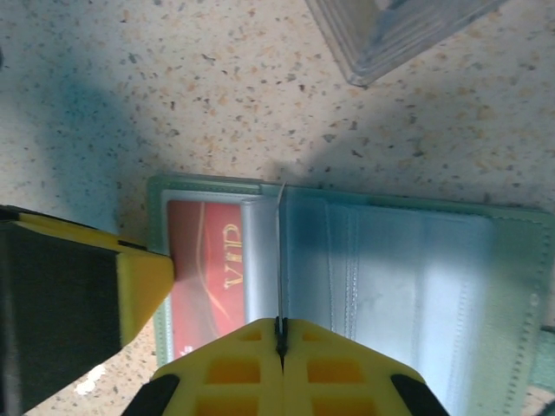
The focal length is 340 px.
In this image, point (196, 108) is behind point (45, 395) by roughly 37 mm.
The estimated depth of point (452, 367) from the camera is 125 mm.
The estimated depth of point (171, 271) from the camera is 153 mm.
The actual distance between point (173, 161) and point (45, 395) is close to 99 mm.
Between point (297, 371) and point (205, 229), the distance is 95 mm.
Of point (297, 371) and point (205, 229), the lower depth value goes to point (297, 371).
The camera sees point (173, 161) at a depth of 156 mm.
